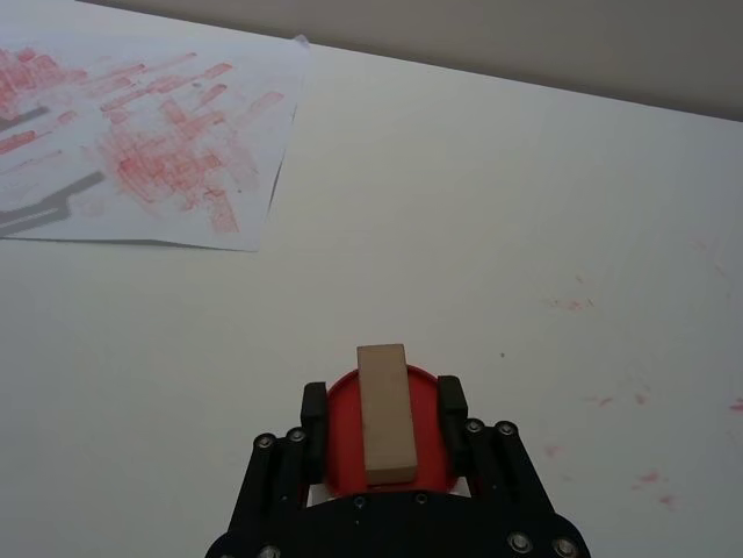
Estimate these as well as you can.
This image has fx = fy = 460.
Let's figure out how wide the stamp is. Tell me briefly. -> 16 millimetres wide.
Before I go further, how long is the stamp? Tell me briefly. -> around 46 millimetres
